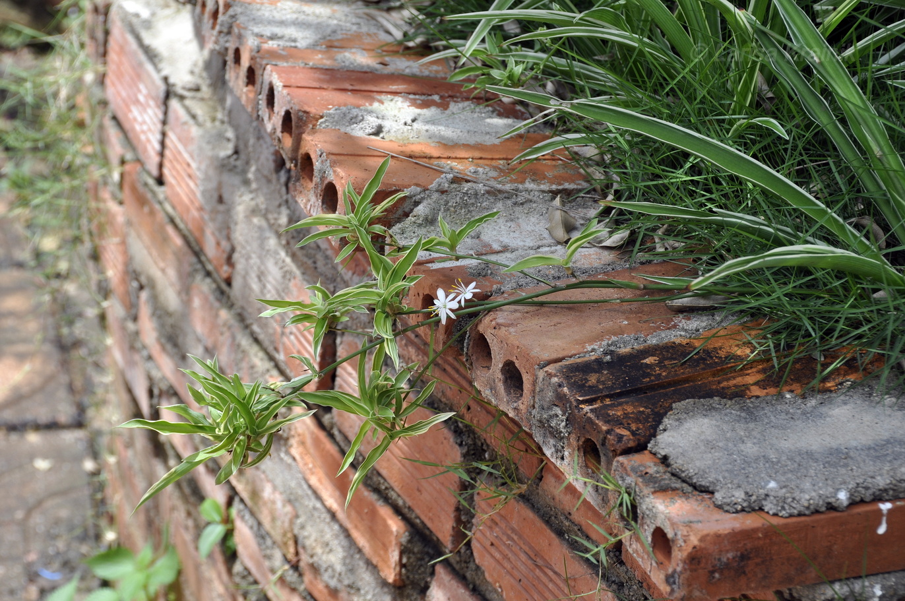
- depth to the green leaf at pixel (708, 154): 55.4 centimeters
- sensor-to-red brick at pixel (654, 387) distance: 52.3 centimeters
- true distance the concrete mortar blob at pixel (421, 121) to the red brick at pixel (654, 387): 25.8 centimeters
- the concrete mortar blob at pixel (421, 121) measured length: 11.7 centimeters
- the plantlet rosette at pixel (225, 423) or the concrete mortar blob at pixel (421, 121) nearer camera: the plantlet rosette
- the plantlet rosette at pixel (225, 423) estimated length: 10.2 centimeters
